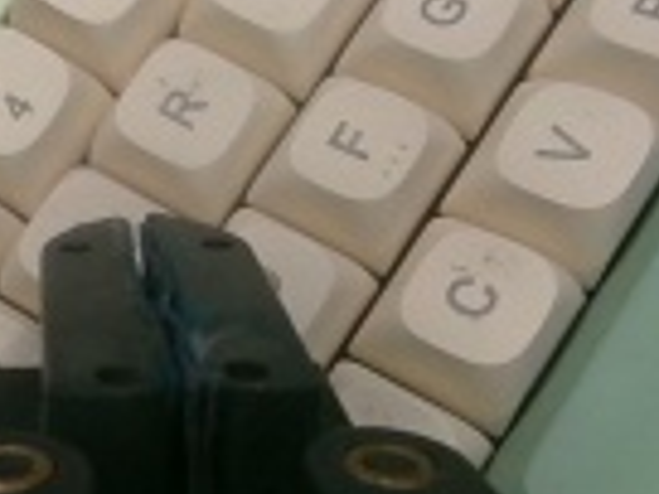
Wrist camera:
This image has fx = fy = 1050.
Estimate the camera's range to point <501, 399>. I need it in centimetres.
10.8
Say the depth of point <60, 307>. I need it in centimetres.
8.9
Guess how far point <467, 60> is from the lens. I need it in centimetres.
12.1
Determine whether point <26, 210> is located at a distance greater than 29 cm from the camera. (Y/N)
N
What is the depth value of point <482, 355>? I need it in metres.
0.107
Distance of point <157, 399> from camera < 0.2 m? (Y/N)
Y
